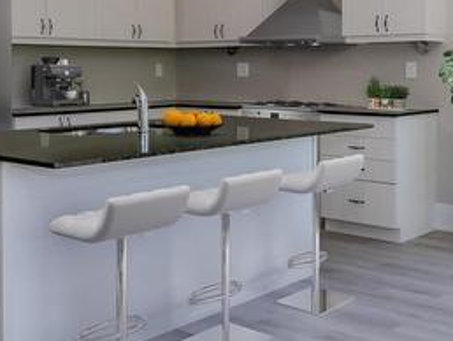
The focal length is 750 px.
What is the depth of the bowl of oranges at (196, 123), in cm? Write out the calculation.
Opposite edges: (161, 120), (223, 123)
True size ≈ 28.2 cm
Apparent size = sqrt((223 - 161)^2 + (123 - 120)^2) = 62 px
Distance = focal length * true size / apparent size = 750 * 28.2 / 62 = 341.1 cm
